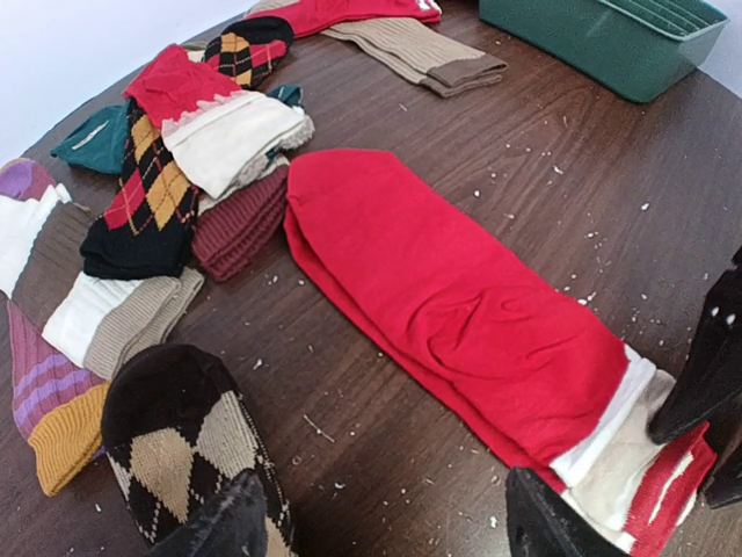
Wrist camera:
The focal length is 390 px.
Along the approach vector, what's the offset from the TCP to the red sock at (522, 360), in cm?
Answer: Around 7.8 cm.
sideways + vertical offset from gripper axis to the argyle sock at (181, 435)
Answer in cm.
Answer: 9.2 cm to the left and 3.7 cm down.
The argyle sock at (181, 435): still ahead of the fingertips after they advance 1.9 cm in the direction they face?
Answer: Yes.
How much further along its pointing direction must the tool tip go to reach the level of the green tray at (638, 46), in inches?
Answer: Around 9.5 in.
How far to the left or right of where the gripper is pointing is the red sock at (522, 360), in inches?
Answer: 2.4 in to the right.
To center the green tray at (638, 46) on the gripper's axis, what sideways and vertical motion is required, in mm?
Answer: 213 mm to the right and 174 mm up.
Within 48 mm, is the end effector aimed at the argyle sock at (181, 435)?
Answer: No.
